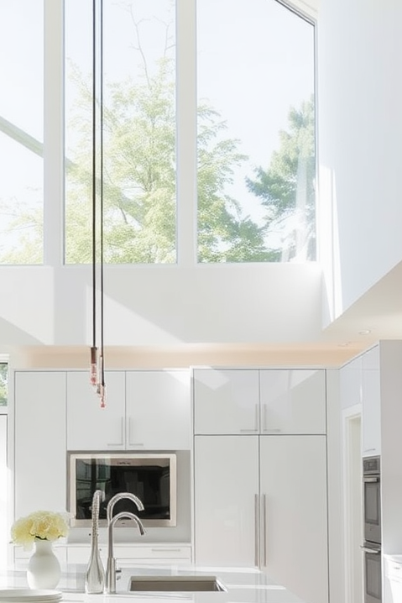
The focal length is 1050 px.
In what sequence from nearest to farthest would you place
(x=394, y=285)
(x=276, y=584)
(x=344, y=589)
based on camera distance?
(x=276, y=584)
(x=394, y=285)
(x=344, y=589)

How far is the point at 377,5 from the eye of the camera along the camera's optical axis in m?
6.56

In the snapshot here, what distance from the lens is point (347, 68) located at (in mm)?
7538

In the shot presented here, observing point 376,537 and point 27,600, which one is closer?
point 27,600

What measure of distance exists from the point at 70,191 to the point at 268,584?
5163 mm

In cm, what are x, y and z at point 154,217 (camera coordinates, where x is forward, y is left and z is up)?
(901, 40, 70)

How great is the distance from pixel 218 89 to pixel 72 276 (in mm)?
2074

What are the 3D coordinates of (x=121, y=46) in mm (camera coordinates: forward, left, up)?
(9262, 696, 2181)

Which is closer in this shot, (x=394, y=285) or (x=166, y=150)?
(x=394, y=285)

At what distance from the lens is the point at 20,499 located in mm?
8159

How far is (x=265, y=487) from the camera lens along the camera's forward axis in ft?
27.1

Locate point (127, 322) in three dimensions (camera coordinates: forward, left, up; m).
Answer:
(8.67, 0.60, -0.18)

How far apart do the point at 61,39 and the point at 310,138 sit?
7.53 ft

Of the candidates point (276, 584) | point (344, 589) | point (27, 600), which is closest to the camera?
point (27, 600)

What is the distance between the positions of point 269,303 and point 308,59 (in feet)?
7.13

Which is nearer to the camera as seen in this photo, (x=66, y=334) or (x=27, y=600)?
(x=27, y=600)

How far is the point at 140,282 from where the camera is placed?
875cm

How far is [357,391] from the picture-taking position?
25.0 ft

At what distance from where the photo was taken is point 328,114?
331 inches

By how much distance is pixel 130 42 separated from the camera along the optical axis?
9.29 meters

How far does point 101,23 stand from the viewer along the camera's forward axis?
8932 millimetres

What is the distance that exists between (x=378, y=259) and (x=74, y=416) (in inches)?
117

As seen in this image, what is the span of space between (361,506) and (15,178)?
3976 mm
